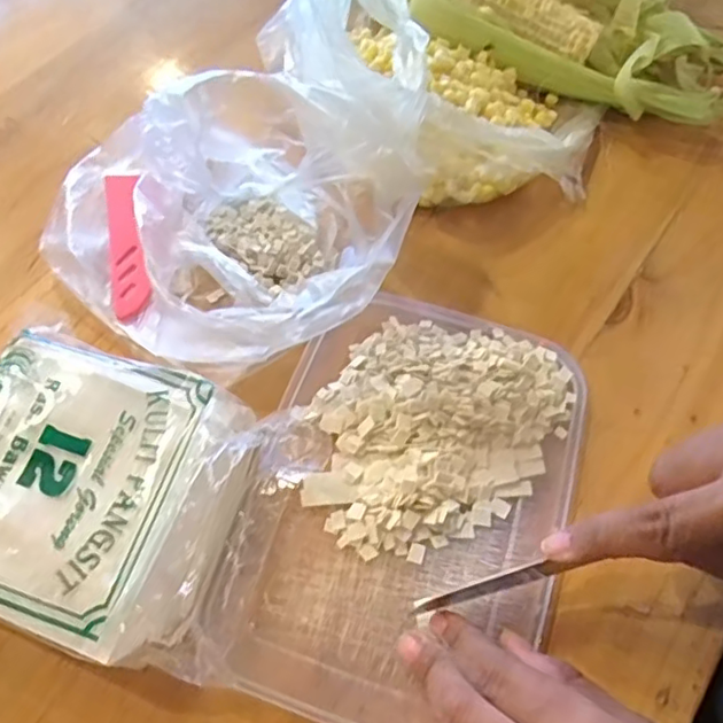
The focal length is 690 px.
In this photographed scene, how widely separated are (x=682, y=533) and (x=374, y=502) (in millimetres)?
122

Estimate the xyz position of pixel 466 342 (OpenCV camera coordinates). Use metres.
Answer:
(0.052, -0.009, 0.341)

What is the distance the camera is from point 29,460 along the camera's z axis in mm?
271

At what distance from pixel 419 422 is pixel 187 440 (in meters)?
0.104

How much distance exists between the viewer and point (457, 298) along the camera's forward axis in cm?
35.8

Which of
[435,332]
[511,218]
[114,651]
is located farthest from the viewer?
[511,218]

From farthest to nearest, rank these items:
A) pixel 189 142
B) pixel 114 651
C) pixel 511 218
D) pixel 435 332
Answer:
pixel 511 218
pixel 435 332
pixel 189 142
pixel 114 651

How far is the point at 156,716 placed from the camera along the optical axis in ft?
0.889

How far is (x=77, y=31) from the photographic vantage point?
17.76 inches

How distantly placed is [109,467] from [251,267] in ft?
0.440

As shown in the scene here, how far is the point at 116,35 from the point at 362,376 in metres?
0.302

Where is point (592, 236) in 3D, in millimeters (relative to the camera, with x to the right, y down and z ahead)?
(128, -69, 380)

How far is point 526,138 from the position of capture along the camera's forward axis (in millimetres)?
373

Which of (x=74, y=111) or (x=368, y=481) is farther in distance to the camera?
(x=74, y=111)

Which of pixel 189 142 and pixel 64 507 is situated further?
pixel 189 142

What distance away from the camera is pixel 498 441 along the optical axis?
31.7 centimetres

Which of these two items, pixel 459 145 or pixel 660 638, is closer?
pixel 660 638

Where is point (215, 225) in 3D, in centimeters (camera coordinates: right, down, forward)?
(-7.9, -7.4, 37.4)

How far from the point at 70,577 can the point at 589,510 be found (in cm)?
21.8

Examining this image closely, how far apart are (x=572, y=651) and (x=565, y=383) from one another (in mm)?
119

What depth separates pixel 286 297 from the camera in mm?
308

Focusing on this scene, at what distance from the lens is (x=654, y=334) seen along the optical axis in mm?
357

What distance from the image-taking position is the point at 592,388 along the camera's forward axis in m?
0.340
